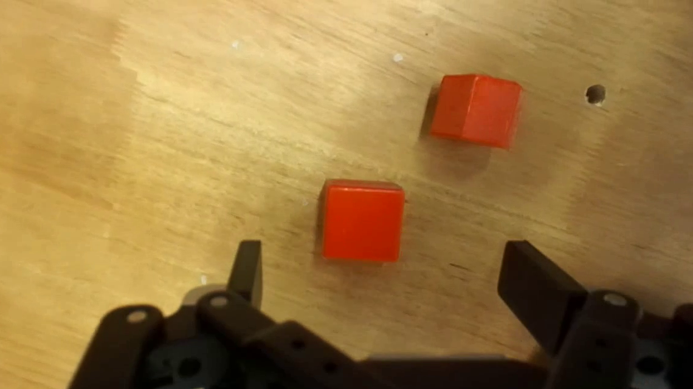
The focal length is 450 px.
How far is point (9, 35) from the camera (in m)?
0.234
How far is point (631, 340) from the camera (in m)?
0.093
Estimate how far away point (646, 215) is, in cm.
23.7
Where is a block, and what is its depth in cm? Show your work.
Pixel: (362, 202)
Edges: (360, 259), (365, 181)
Apparent size = sqrt((365 - 360)**2 + (259 - 181)**2) = 78 px
Real size ~ 3.9 cm
Depth = focal length * real size / apparent size = 450 * 3.9 / 78 = 22.5 cm
